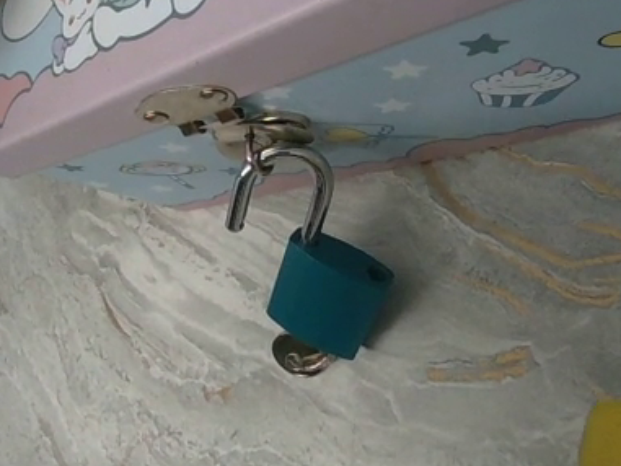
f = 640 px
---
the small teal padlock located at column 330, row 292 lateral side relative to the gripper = right
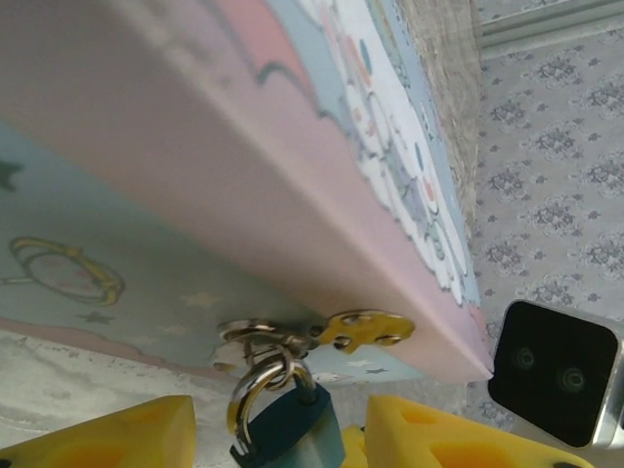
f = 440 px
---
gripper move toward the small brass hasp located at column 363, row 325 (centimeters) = right 1.6, then up 2.2, then forward 0.3
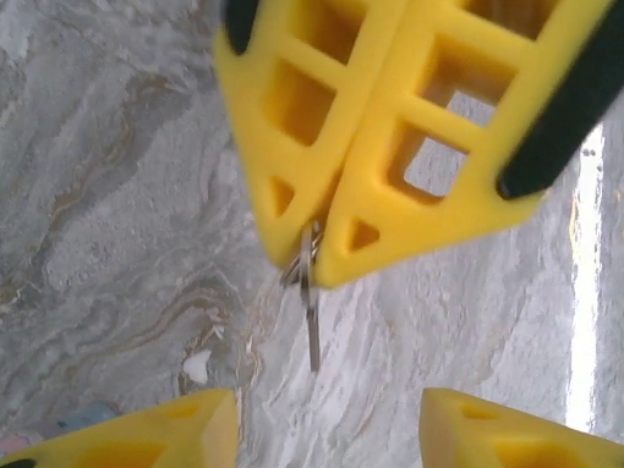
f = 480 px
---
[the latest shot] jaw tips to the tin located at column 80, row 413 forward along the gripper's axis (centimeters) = 14.3
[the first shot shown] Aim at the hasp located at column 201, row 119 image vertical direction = up
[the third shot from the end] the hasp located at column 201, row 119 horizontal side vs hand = left
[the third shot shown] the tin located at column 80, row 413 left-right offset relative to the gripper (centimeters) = left 14.9
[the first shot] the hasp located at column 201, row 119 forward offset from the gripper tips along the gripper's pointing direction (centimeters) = 4.8
